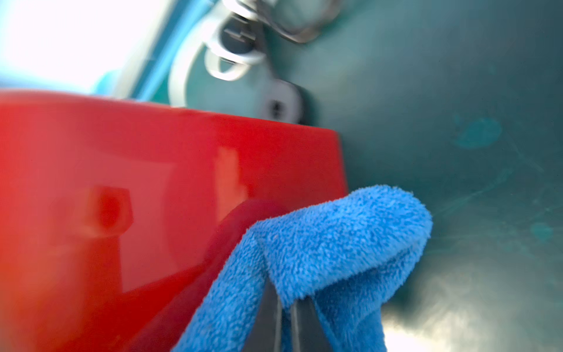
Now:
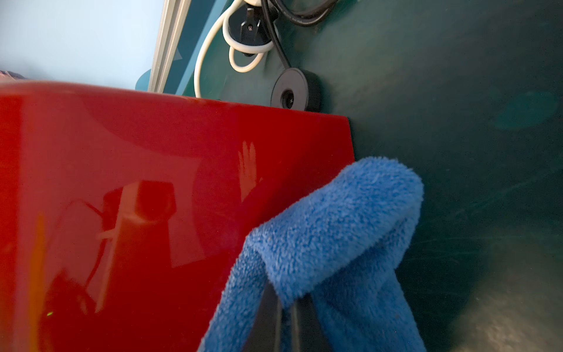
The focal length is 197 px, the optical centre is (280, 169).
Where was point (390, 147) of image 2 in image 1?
[372, 159]
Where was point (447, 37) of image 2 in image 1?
[419, 67]
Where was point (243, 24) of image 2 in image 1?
[230, 34]
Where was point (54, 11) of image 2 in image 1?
out of view
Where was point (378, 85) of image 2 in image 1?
[361, 103]
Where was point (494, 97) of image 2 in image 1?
[457, 121]
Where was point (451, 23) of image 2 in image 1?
[422, 56]
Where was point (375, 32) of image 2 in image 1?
[358, 56]
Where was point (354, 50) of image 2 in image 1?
[339, 70]
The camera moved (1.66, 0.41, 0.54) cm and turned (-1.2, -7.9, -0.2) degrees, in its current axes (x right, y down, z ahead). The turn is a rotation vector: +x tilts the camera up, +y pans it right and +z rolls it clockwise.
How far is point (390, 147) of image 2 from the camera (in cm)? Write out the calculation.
Match in image 1: (372, 159)
Lens distortion: small
With the camera's turn undone = (372, 159) rotated by (1.2, 7.9, 0.2) degrees = (408, 154)
Parallax in x = 408 − 390 = 18 px
Pixels from centre = 408 − 280 = 128 px
Depth = (focal length × move right − pixels from centre × move ahead) / parallax = (197 × 1.66 − 128 × 0.54) / 18 = (327.02 − 69.12) / 18 = 257.9 / 18 = 14.3 cm
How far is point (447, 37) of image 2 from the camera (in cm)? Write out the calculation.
Match in image 1: (419, 67)
Lens distortion: small, but non-square pixels can throw off triangulation
Depth ≈ 11.4 cm
